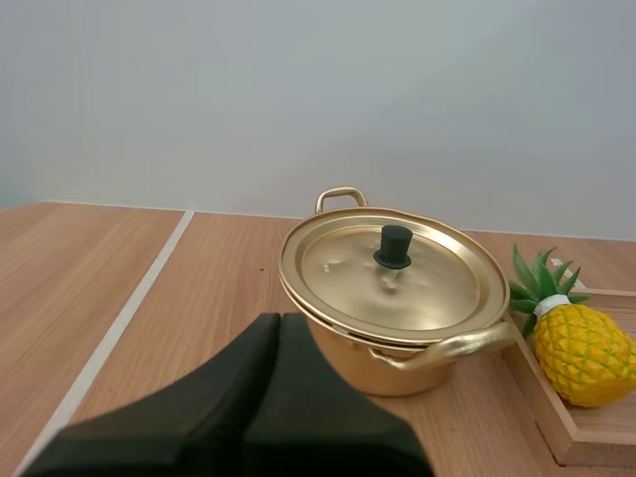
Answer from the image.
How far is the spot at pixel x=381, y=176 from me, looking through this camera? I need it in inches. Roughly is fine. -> The camera is 19 in from the spot at pixel x=381, y=176.
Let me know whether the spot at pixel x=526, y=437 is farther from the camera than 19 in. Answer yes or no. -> No
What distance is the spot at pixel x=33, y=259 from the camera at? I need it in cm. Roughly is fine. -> It's about 38 cm away.
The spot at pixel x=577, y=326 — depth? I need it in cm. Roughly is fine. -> Depth: 26 cm.
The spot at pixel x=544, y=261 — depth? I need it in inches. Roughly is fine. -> Around 13 in.
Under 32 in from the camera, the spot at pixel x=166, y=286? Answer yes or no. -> Yes
